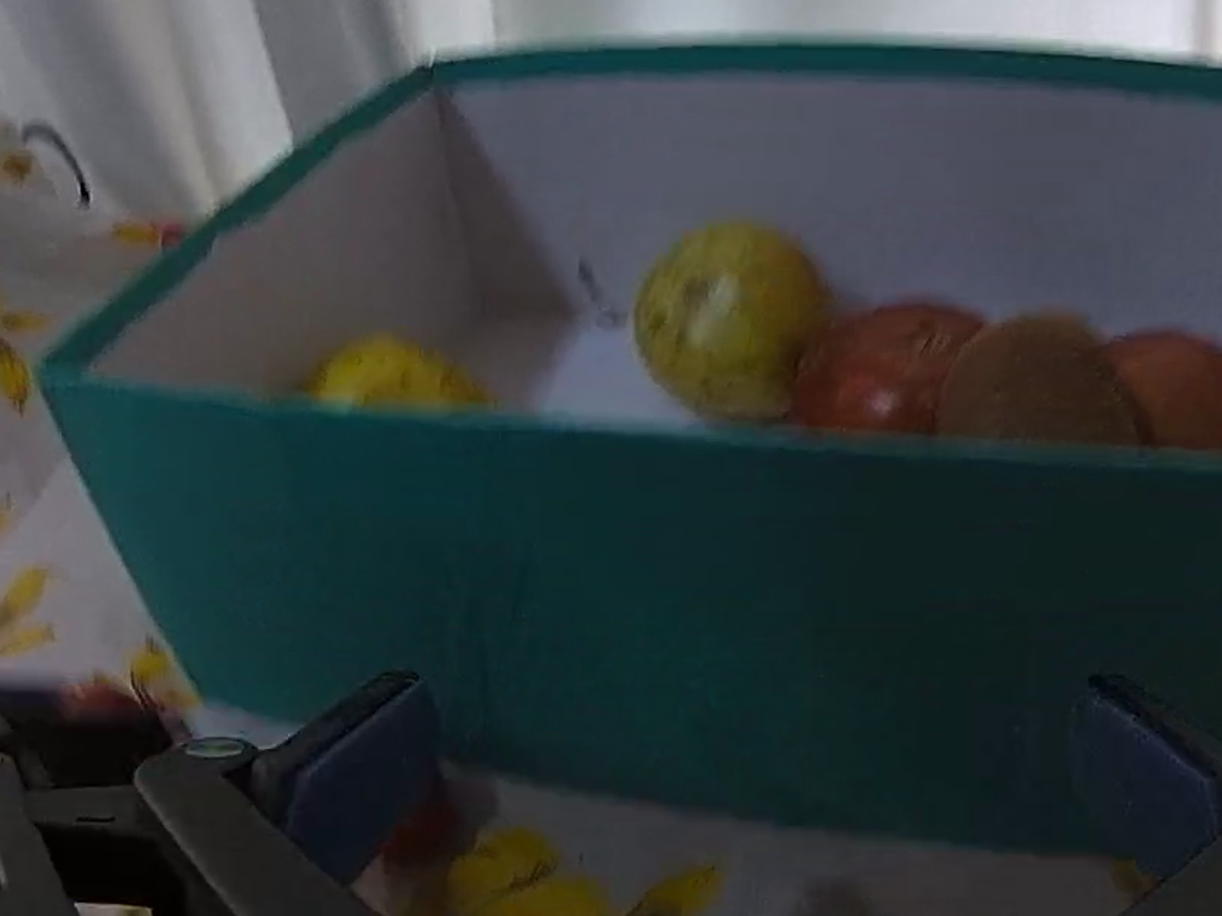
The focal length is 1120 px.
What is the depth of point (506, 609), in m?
0.211
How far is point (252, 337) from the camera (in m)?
0.296
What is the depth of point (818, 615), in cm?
19.3
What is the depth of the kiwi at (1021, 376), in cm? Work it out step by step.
Real size ≈ 3.9 cm
Opposite edges: (950, 373), (1119, 382)
Size in pixels = √((1119 − 950)² + (382 − 373)²) = 169 px
Distance = focal length × real size / size in pixels = 1120 × 3.9 / 169 = 25.8 cm
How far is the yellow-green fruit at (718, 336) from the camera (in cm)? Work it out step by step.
Real size ≈ 6.0 cm
Opposite edges: (687, 405), (768, 227)
Size in pixels = √((768 − 687)² + (405 − 227)²) = 196 px
Distance = focal length × real size / size in pixels = 1120 × 6.0 / 196 = 34.3 cm
